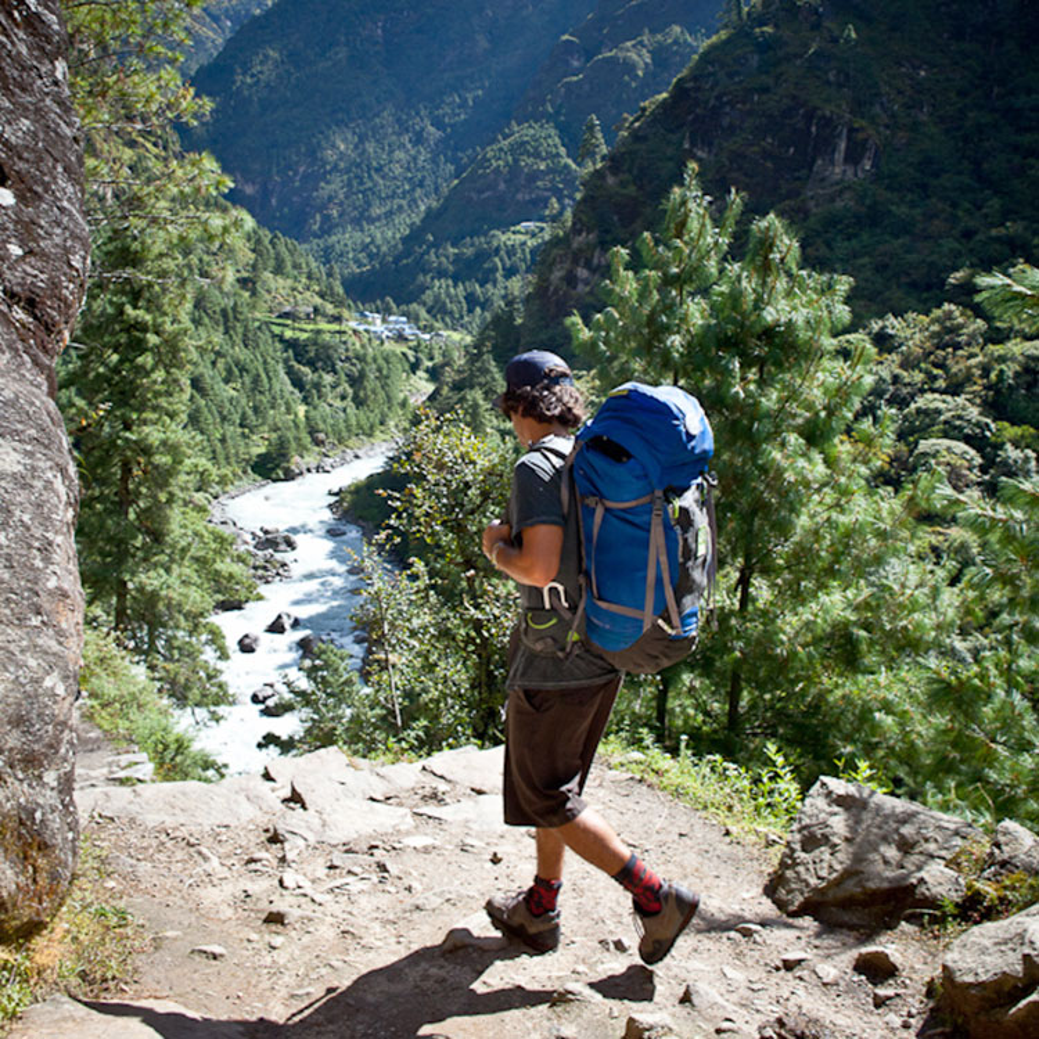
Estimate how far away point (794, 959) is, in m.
2.57
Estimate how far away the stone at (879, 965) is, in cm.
244.1
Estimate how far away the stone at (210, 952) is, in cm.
258.0
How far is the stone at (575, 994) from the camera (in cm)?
233.4
